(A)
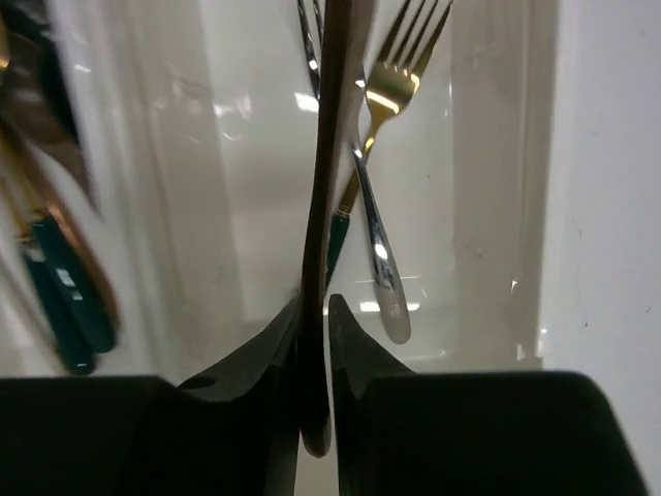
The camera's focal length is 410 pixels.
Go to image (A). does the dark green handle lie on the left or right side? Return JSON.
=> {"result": "left"}
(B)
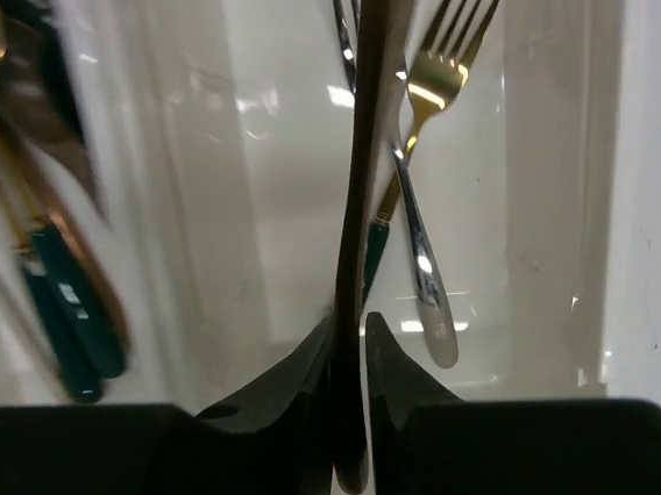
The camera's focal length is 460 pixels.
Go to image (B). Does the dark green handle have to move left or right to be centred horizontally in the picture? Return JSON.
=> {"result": "right"}
